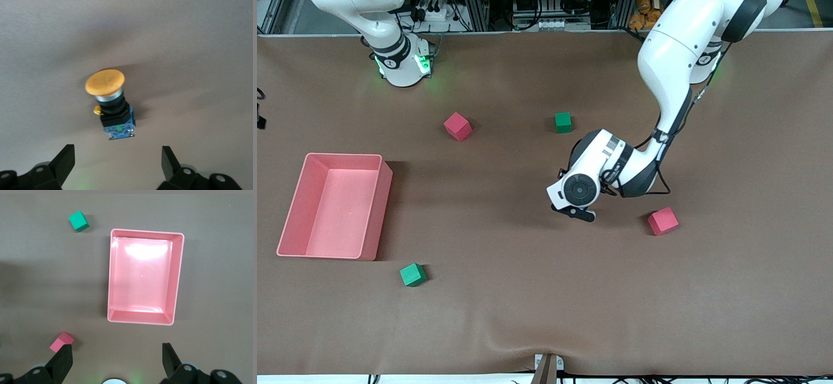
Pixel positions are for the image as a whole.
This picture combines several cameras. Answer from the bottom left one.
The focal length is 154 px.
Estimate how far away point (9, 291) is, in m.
0.637
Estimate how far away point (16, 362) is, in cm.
70.4
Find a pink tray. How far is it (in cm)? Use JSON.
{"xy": [178, 277], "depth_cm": 52.4}
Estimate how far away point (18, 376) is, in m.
0.720
